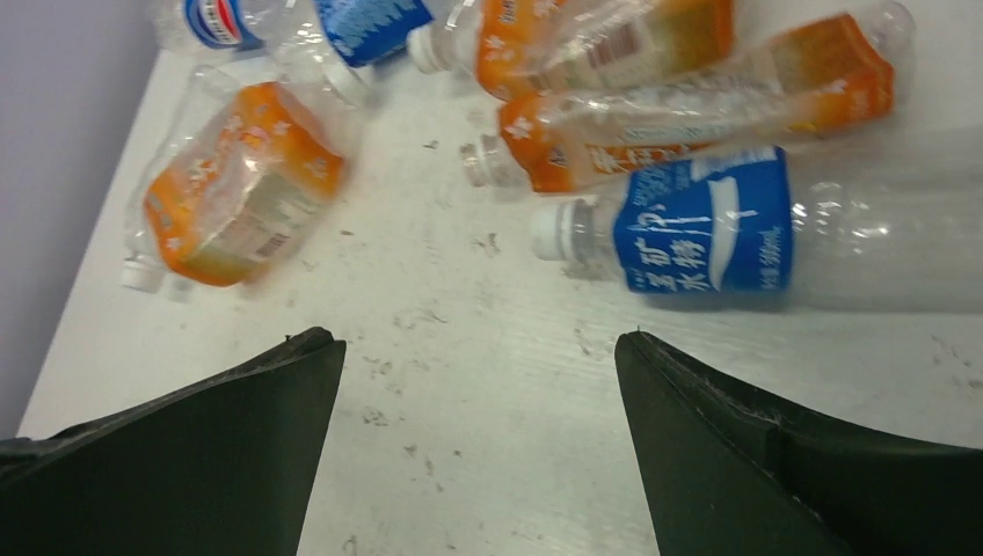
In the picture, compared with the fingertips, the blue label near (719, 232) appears higher.
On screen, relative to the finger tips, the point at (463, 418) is lower.
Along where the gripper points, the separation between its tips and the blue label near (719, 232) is 5.9 cm.
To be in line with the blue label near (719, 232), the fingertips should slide 9.5 cm right.
